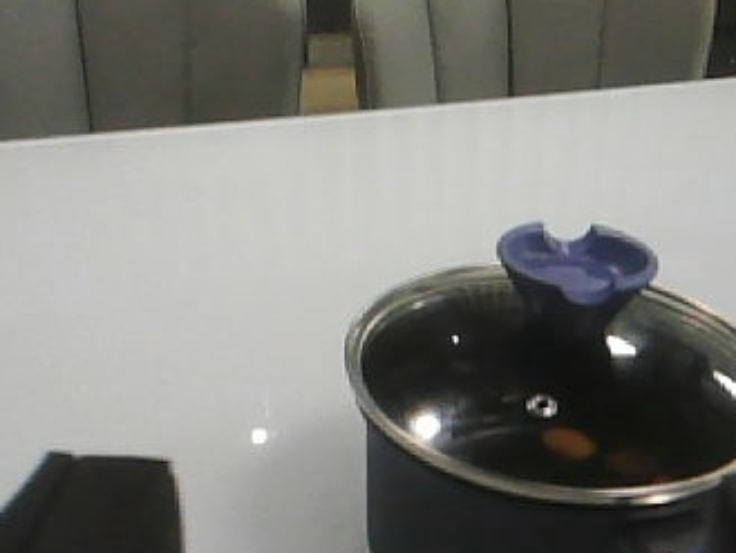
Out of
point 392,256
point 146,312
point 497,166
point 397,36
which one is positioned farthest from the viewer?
point 397,36

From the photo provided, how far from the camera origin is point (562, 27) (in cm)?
141.2

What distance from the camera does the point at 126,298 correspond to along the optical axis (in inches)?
26.06

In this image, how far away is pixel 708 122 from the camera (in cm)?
92.6

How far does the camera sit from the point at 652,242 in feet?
2.383

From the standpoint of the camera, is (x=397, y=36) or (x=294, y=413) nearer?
(x=294, y=413)

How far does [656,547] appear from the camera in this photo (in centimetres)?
35.5

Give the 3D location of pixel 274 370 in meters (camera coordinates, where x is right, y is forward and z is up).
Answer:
(-0.050, 0.591, -0.050)

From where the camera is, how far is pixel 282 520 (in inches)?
18.99

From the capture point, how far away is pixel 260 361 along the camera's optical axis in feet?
1.961

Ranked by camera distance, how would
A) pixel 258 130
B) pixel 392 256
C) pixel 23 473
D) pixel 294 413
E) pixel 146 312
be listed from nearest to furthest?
pixel 23 473 → pixel 294 413 → pixel 146 312 → pixel 392 256 → pixel 258 130

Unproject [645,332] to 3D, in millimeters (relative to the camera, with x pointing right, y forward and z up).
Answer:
(113, 440, -23)

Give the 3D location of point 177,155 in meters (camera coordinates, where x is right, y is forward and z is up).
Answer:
(-0.145, 0.858, 0.093)

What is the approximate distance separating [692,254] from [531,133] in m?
0.234

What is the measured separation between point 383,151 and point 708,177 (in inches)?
9.93

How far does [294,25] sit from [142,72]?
0.660ft

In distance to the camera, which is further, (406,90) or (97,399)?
(406,90)

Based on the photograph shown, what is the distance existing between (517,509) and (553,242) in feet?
0.360

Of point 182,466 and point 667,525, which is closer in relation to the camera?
point 667,525

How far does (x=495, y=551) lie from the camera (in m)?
0.375

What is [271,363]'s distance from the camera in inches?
23.44

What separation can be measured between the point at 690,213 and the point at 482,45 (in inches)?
27.29

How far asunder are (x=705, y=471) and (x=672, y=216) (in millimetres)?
422
